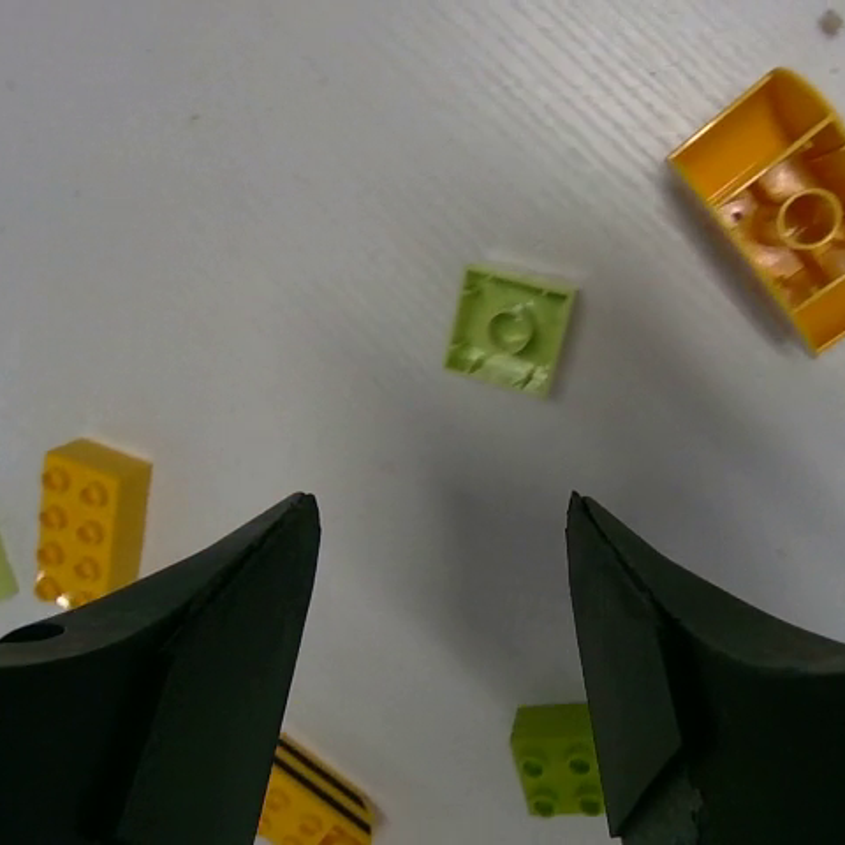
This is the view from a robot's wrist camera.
In a coordinate system for this image where y increases upward, would the orange lego at (777, 168) get a lower y value than the lime green lego at (511, 321)?
no
Suppose the image is a map with north at the bottom. Is the orange lego at (777, 168) north of the lime green lego at (511, 321)?
no
A horizontal scan of the image sees the lime green lego at (511, 321) before the orange lego at (777, 168). At which edge, right or left, does the scan finish?
right
